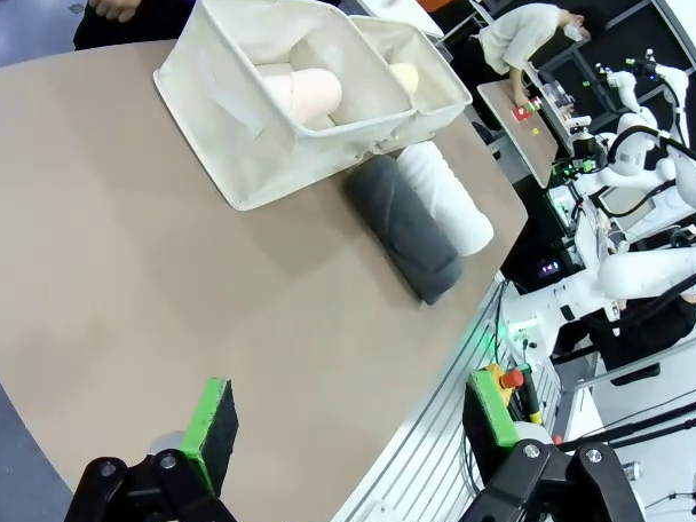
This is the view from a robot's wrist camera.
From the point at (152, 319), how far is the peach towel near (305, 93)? 33.6 cm.
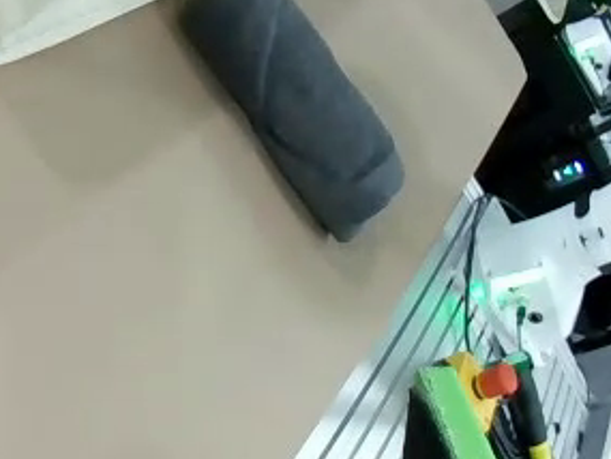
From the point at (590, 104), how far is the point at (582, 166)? 88.3 cm.
